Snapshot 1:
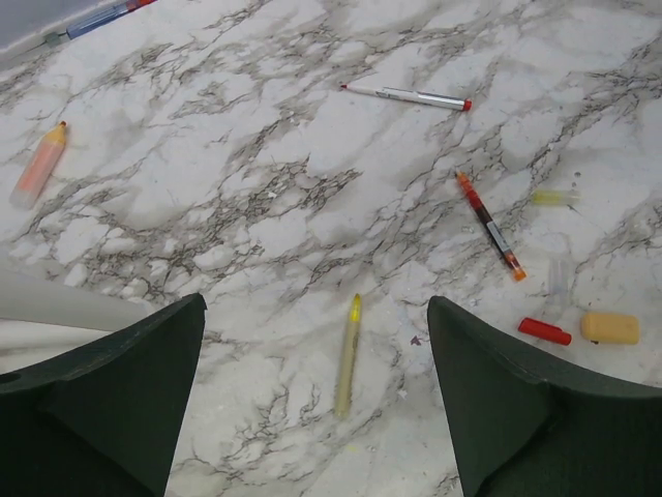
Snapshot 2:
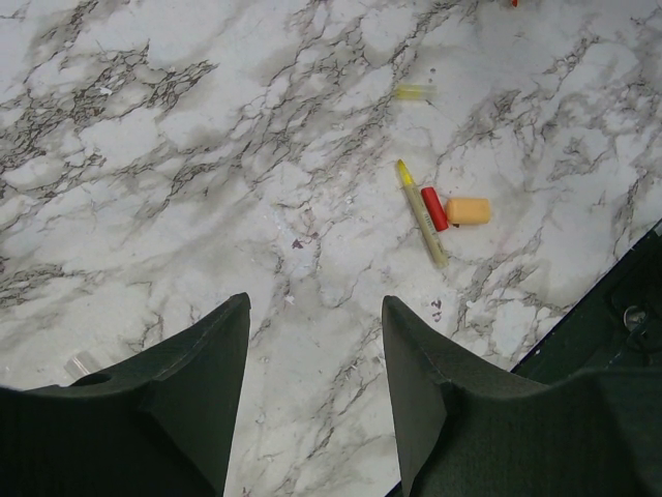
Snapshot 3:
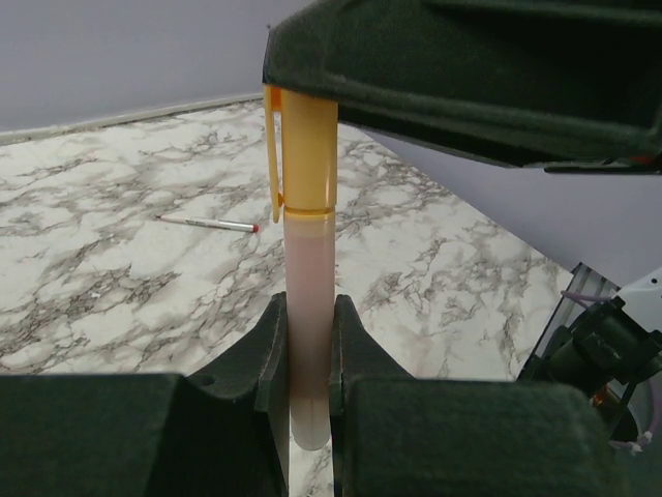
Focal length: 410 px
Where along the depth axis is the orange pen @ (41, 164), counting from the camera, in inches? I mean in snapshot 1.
16.6
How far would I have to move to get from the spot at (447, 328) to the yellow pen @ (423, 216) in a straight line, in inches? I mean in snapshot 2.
4.0
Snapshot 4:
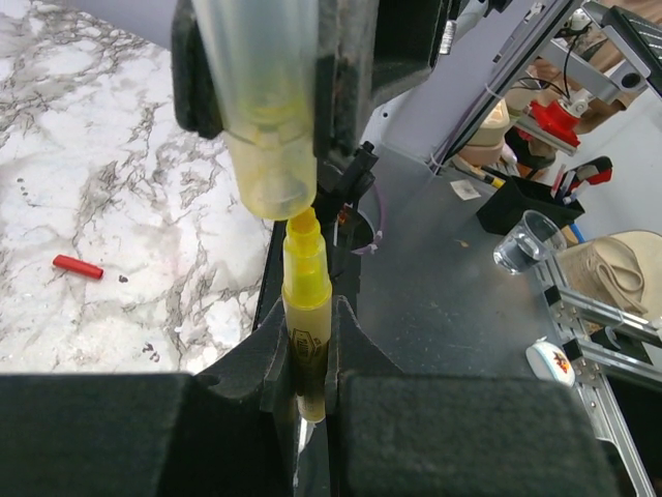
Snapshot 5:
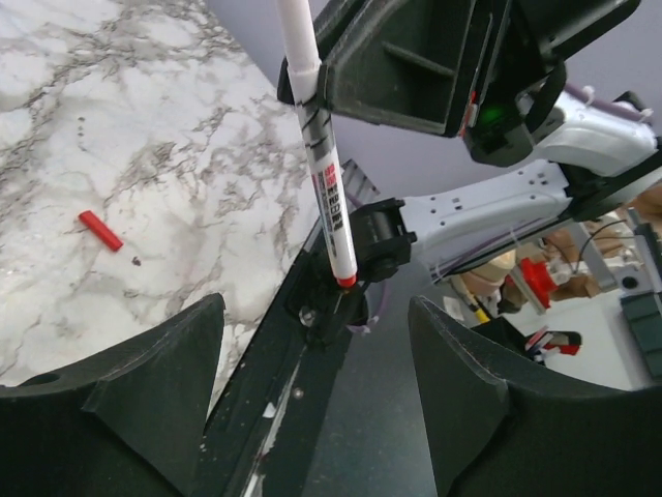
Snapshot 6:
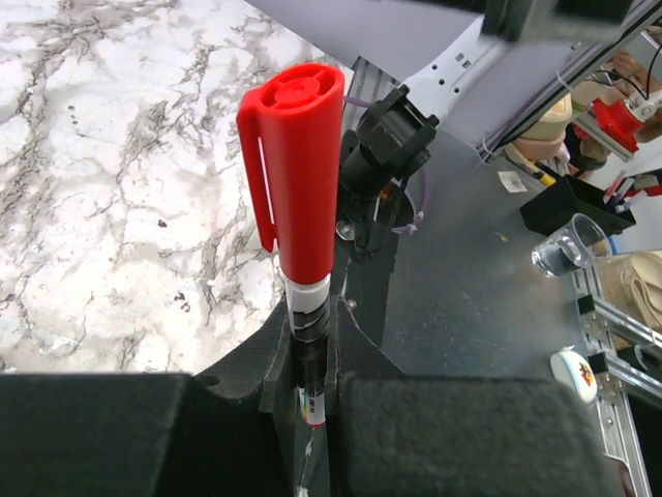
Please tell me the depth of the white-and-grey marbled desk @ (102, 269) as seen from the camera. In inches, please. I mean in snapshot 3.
18.1
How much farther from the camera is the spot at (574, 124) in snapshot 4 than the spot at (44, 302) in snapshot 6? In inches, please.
38.4
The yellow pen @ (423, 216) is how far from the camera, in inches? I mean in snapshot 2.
14.4
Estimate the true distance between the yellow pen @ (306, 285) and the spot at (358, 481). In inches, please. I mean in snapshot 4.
2.2
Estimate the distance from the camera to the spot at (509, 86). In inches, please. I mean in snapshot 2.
16.7
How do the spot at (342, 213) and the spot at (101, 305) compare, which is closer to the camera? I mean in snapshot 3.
spot at (101, 305)
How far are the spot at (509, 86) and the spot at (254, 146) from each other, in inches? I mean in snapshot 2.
10.9
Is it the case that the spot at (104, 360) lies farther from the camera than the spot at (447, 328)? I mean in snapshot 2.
no
